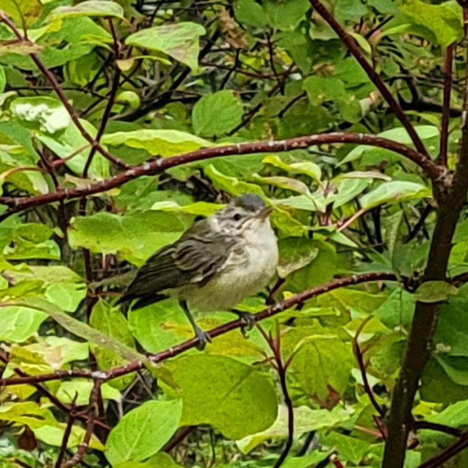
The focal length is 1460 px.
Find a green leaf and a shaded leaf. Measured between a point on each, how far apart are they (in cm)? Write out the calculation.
Green leaf: pixel (128, 232), depth ≈ 72.9 cm
Shaded leaf: pixel (223, 395), depth ≈ 71.8 cm
Offset across the image ≈ 9.3 cm
Depth offset = 72.9 − 71.8 = 1.1 cm
Total distance = √(offset across the image² + depth offset²) = √(9.3² + 1.1²) = 9.4 cm
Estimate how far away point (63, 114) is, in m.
0.743
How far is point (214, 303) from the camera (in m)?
0.967
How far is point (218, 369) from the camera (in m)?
0.711
